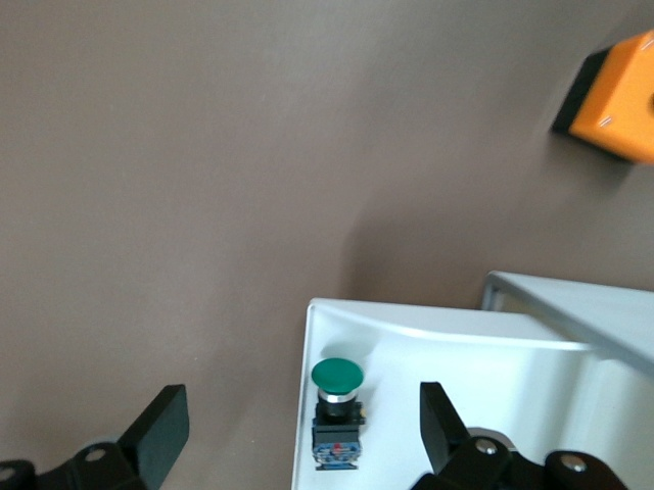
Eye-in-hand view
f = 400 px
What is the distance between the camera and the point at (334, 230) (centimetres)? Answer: 36.8 centimetres.
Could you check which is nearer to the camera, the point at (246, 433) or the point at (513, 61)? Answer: The point at (513, 61).
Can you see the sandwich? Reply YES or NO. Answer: NO.
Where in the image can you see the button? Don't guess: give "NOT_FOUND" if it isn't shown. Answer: (336, 413)
